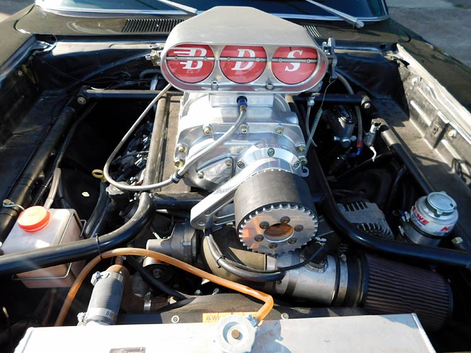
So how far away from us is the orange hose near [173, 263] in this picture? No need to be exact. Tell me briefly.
From the viewpoint of this photo, the orange hose near [173, 263] is 814 millimeters away.
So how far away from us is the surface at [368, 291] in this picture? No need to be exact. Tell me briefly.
From the viewpoint of this photo, the surface at [368, 291] is 789 millimeters away.
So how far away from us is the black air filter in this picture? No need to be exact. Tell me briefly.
From the viewpoint of this photo, the black air filter is 806 millimeters away.
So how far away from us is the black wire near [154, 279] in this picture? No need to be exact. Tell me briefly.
From the viewpoint of this photo, the black wire near [154, 279] is 849 millimeters away.
